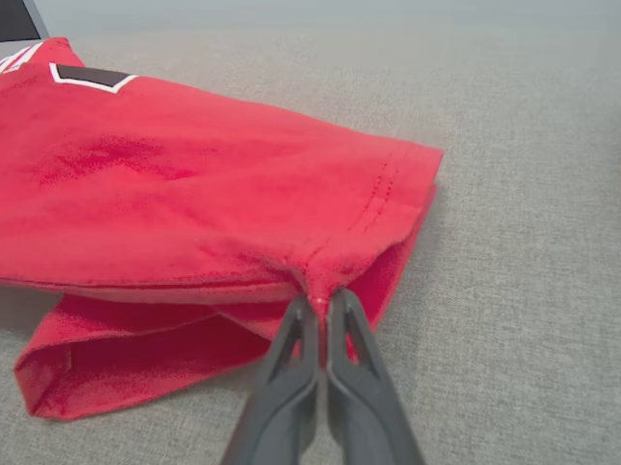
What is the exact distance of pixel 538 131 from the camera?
0.784ft

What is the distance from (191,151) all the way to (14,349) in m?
0.10

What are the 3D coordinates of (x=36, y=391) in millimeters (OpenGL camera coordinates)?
(-91, -53, -154)

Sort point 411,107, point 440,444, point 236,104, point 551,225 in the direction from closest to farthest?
point 440,444
point 551,225
point 236,104
point 411,107

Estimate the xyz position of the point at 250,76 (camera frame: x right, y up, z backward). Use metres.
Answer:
(-0.042, 0.106, -0.333)

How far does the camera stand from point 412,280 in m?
0.18

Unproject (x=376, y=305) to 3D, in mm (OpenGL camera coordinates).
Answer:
(20, -23, -146)

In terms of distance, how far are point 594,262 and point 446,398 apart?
3.17 inches

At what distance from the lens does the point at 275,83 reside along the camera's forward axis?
0.32 metres

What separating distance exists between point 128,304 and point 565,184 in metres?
0.18

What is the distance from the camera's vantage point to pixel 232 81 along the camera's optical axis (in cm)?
33.0

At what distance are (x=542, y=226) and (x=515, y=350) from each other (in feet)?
0.20

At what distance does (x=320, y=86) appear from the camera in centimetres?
30.6

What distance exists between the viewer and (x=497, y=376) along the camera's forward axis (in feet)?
0.48

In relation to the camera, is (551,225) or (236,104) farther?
(236,104)

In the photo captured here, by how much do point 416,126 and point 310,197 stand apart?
0.11 metres

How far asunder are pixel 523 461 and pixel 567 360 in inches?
1.47

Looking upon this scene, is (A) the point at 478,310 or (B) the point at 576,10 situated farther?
(B) the point at 576,10

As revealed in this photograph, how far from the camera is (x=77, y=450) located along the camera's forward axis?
0.499ft

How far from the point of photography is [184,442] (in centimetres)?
14.8

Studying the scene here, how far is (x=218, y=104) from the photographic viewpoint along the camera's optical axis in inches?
8.64

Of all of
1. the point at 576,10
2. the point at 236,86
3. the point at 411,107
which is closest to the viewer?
the point at 411,107

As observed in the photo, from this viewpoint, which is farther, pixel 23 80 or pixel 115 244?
pixel 23 80
